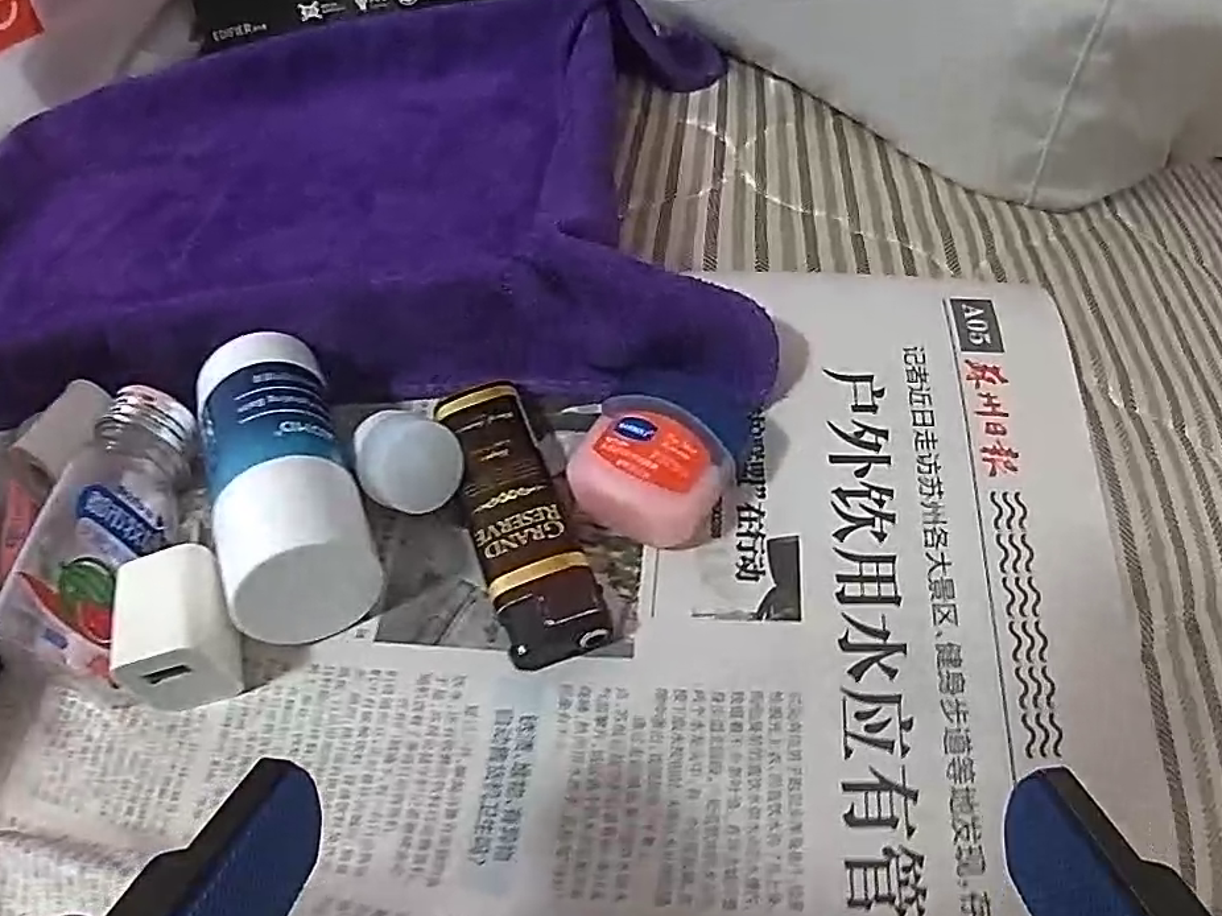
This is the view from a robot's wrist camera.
After a left-right flip of the image, is the brown tube to the left or right of the small white bottle near (288, 512)? Left.
If the image is turned a quarter turn clockwise, does the brown tube end up lower or higher than the small white bottle near (288, 512)? Lower.
Which way should the wrist camera pan, left or right, to push the purple towel near (391, 190) out of the image soonest? Right.
